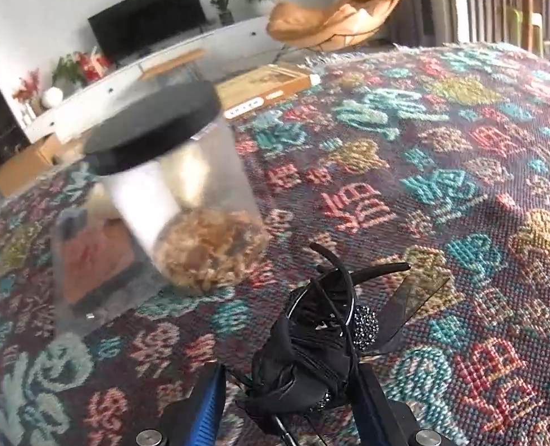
what's the real distance point x=455, y=253 to point x=178, y=12
Use mm. Return JSON. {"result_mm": 2879}
please estimate depth for point x=532, y=274
Use mm. Return JSON. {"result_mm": 167}
How far away from the viewer does point x=454, y=291 sit? Use mm. Return JSON. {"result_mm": 179}
What's the length of the vector from point x=373, y=5 to point x=532, y=274? Use mm. Return JSON. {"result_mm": 2109}
Am I right that point x=455, y=253 is closer to the camera than point x=178, y=12, or not? Return JSON. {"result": true}
If I'm looking through this camera, how far away is point x=439, y=182? Use mm. Return JSON. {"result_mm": 250}
Tell me the distance between point x=23, y=153 and point x=439, y=182. Use mm. Return JSON. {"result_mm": 3073}
